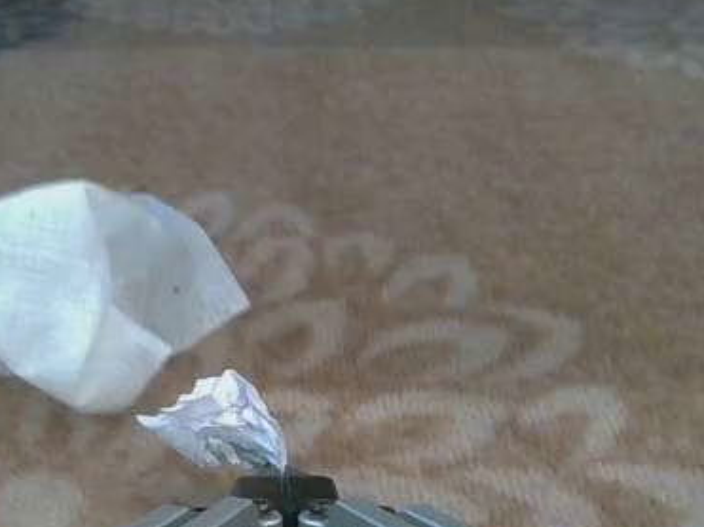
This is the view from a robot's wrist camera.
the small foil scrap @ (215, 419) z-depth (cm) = 20.7
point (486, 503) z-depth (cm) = 24.4
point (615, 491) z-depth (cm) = 25.3
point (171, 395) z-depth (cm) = 27.2
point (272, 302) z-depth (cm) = 32.5
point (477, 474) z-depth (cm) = 25.3
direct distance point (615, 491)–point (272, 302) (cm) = 15.2
